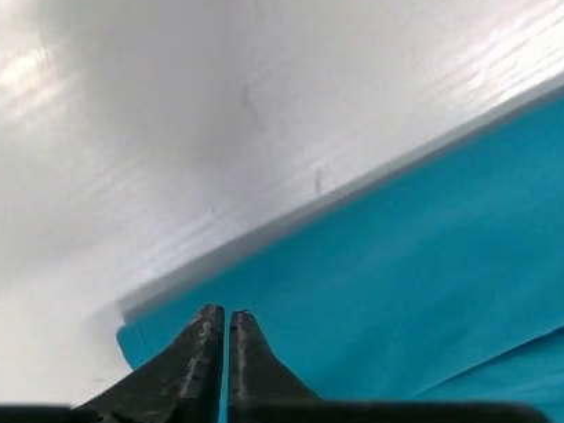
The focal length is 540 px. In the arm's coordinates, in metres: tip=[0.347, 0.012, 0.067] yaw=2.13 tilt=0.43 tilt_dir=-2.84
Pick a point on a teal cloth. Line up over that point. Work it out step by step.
Teal cloth: pixel (515, 270)
Spot straight below the gripper: (213, 240)
Gap right in the picture ≈ 0.119 m
Gap up in the picture ≈ -0.017 m
Picture right, in the arm's axes = (cos(yaw), sin(yaw)) = (cos(2.13), sin(2.13)) = (-0.531, 0.848)
Picture up, in the arm's axes = (-sin(yaw), cos(yaw)) = (-0.848, -0.531)
Move = gap right × picture right + gap up × picture up = 0.119 × (-0.531, 0.848) + (-0.017) × (-0.848, -0.531) = (-0.049, 0.110) m
Goal = tip + move = (0.347, 0.012) + (-0.049, 0.110) = (0.298, 0.122) m
Distance to move = √((-0.049)² + 0.110²) = 0.120 m
Already lined up (within 0.02 m)? 0.120 ≥ 0.02, so no
